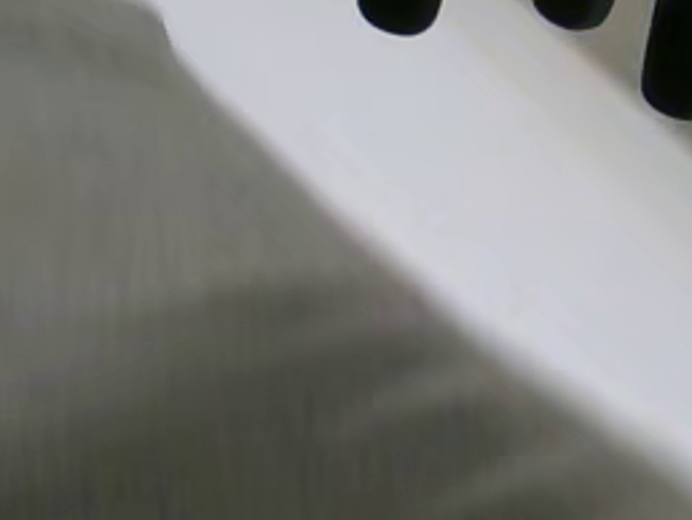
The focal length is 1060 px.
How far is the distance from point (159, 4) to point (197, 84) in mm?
55

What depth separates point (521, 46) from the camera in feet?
2.149

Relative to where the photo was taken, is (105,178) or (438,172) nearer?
(105,178)

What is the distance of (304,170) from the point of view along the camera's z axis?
35.6cm

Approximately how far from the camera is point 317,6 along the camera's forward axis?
50.1cm

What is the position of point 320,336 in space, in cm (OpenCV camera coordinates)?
(-0.7, 2.1, 28.2)

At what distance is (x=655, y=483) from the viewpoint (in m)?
0.313

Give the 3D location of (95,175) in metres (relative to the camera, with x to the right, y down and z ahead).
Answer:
(-0.067, -0.022, 0.290)

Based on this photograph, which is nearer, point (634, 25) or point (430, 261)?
point (430, 261)

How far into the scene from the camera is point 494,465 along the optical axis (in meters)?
0.276

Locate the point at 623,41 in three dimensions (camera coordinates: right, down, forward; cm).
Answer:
(18.0, -14.0, 70.6)

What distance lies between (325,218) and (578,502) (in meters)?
0.119

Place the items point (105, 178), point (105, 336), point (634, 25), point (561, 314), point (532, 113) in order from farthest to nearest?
1. point (634, 25)
2. point (532, 113)
3. point (561, 314)
4. point (105, 178)
5. point (105, 336)

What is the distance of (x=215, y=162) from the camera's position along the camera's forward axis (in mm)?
328

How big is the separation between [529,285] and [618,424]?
0.221 ft

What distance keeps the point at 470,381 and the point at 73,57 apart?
6.13 inches

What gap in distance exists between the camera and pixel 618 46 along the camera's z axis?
71.2 centimetres

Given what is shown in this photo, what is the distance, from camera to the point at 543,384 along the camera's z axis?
32.6 cm

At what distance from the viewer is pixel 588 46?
0.722m

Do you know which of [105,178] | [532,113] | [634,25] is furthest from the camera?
[634,25]

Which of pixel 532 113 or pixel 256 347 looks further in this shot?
pixel 532 113

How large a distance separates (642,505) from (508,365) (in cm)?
5.8

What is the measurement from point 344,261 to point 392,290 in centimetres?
1.7
